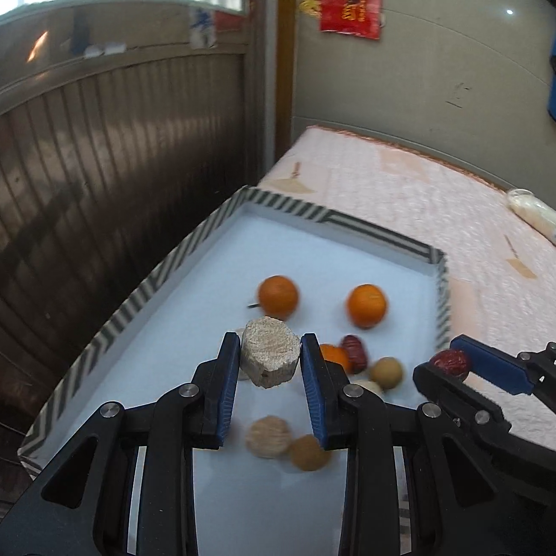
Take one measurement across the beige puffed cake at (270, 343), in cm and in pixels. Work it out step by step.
Actual size ≈ 3.4 cm
Opposite edges: (268, 388), (272, 318)
Size in the image = √((272 - 268)² + (388 - 318)²) = 70 px
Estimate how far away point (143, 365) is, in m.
0.175
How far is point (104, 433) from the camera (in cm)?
5.4
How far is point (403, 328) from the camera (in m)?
0.202
